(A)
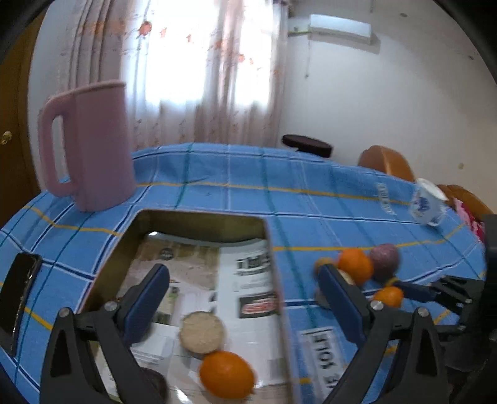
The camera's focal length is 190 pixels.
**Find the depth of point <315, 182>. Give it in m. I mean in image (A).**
0.379

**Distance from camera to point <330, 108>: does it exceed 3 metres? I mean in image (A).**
No

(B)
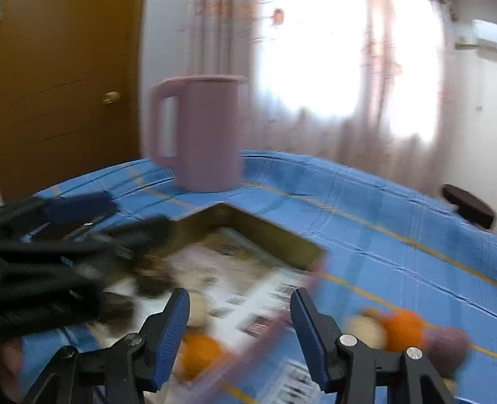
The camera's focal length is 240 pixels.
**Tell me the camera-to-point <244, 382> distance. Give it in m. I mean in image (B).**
0.132

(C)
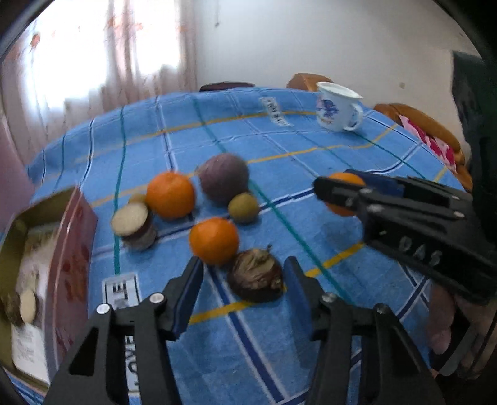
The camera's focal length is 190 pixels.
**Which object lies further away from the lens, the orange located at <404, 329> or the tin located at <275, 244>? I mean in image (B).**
tin

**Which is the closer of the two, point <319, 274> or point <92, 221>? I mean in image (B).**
point <319, 274>

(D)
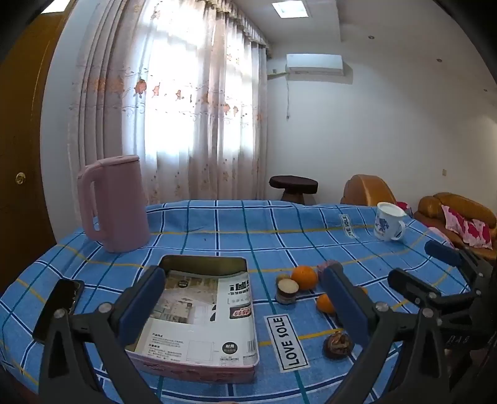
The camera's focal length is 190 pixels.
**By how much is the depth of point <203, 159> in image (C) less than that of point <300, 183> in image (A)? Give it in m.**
0.128

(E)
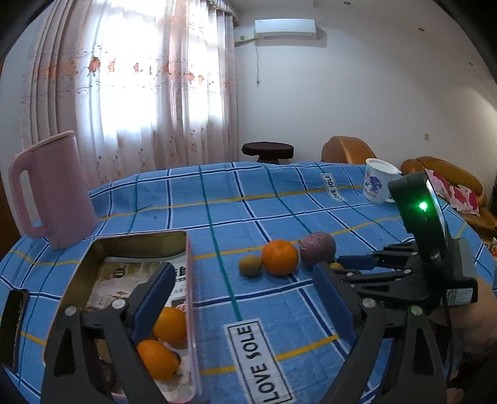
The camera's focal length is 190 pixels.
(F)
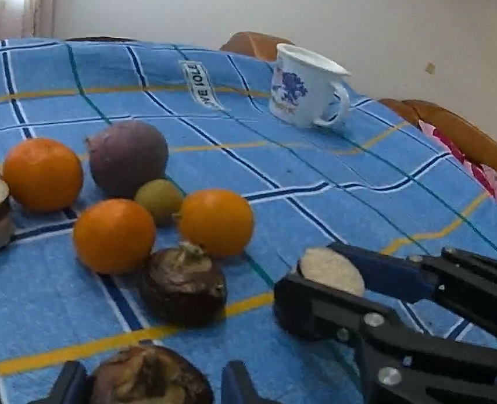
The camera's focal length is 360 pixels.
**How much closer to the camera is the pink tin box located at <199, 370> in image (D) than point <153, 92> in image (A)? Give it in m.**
0.681

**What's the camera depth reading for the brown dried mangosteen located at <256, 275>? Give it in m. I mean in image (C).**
0.114

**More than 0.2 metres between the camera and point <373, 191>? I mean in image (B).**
Yes

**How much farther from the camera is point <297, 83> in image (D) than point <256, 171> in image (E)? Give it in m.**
1.749

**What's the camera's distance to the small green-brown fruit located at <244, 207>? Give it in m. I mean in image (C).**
0.162

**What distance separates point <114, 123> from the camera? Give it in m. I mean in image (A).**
0.230

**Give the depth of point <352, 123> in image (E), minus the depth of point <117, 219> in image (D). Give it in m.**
1.653

